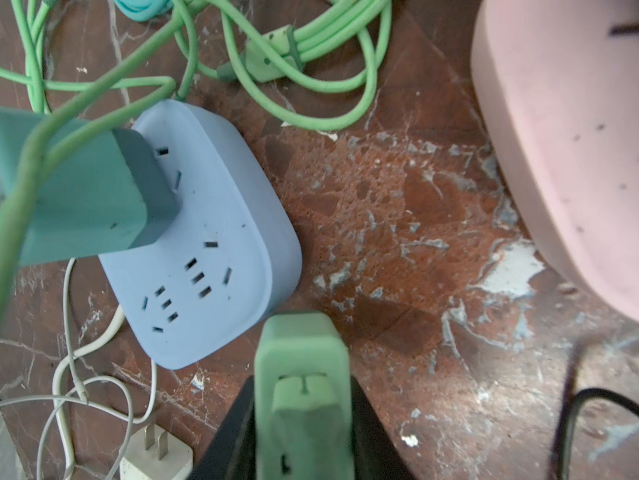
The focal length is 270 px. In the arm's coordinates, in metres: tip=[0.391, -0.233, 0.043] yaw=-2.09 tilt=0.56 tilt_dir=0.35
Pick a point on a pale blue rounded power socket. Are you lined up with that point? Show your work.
Pale blue rounded power socket: pixel (196, 285)
Where the gripper would land: (300, 394)
Offset right in the picture ≈ -0.050 m
Offset up in the picture ≈ 0.030 m
Picture right, in the arm's axes = (cos(yaw), sin(yaw)) = (cos(-2.09), sin(-2.09)) = (-0.496, -0.868)
Picture up, in the arm's axes = (-sin(yaw), cos(yaw)) = (0.868, -0.496)
Move = offset right × picture right + offset up × picture up = -0.050 × (-0.496, -0.868) + 0.030 × (0.868, -0.496) = (0.051, 0.029) m
New position = tip + move = (0.391, -0.233) + (0.051, 0.029) = (0.442, -0.204) m
Distance to move = √(0.051² + 0.029²) = 0.059 m
Lined up (within 0.02 m)? 0.059 ≥ 0.02, so no
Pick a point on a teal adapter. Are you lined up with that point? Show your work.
Teal adapter: pixel (106, 205)
Where the gripper would land: (300, 394)
Offset right in the picture ≈ -0.056 m
Offset up in the picture ≈ 0.061 m
Picture right, in the arm's axes = (cos(yaw), sin(yaw)) = (cos(-2.09), sin(-2.09)) = (-0.496, -0.868)
Picture up, in the arm's axes = (-sin(yaw), cos(yaw)) = (0.868, -0.496)
Move = offset right × picture right + offset up × picture up = -0.056 × (-0.496, -0.868) + 0.061 × (0.868, -0.496) = (0.081, 0.018) m
New position = tip + move = (0.391, -0.233) + (0.081, 0.018) = (0.472, -0.215) m
Distance to move = √(0.081² + 0.018²) = 0.083 m
Lined up (within 0.02 m)? 0.083 ≥ 0.02, so no
